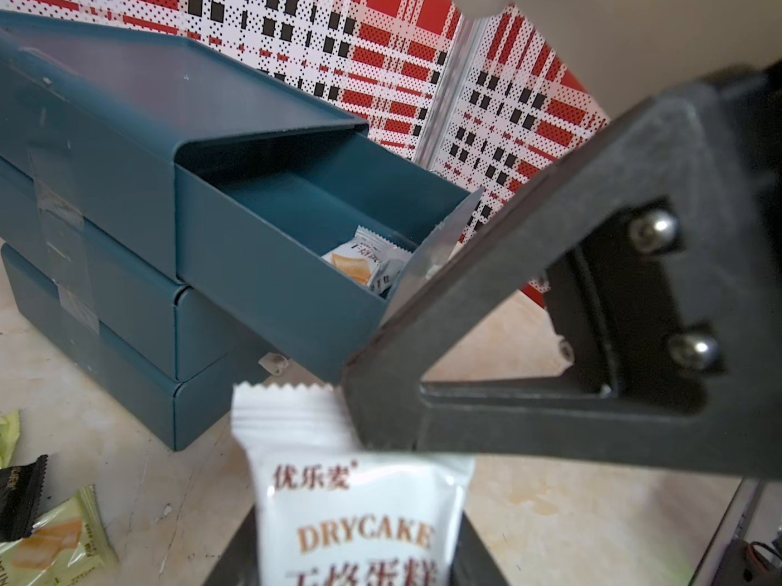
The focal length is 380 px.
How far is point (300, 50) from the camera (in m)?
0.64
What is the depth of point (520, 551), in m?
0.31
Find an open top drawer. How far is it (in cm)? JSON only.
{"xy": [263, 278], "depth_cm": 17.1}
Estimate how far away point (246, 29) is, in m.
0.58
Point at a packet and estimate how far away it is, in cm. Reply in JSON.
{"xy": [357, 497], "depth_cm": 7.1}
